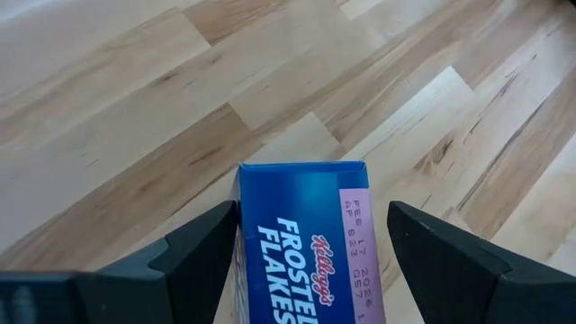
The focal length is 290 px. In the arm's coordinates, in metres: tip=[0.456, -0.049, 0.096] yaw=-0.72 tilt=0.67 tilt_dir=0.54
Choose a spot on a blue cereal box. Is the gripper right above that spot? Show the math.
Blue cereal box: at (307, 259)
Going straight down, the gripper lands at: (316, 215)
Gap right in the image: about -0.009 m
Gap up in the image: about -0.015 m
Image right, in the arm's axes = (cos(yaw), sin(yaw)) = (cos(-0.72), sin(-0.72)) = (0.752, -0.659)
Image up, in the arm's axes = (-sin(yaw), cos(yaw)) = (0.659, 0.752)
Move = gap right * image right + gap up * image up = -0.009 * (0.752, -0.659) + (-0.015) * (0.659, 0.752) = (-0.017, -0.005) m
Target = tip + move = (0.456, -0.049) + (-0.017, -0.005) = (0.439, -0.054) m
Length of the move = sqrt((-0.017)^2 + (-0.005)^2) = 0.018 m
Lined up (within 0.02 m)? 0.018 < 0.02, so yes
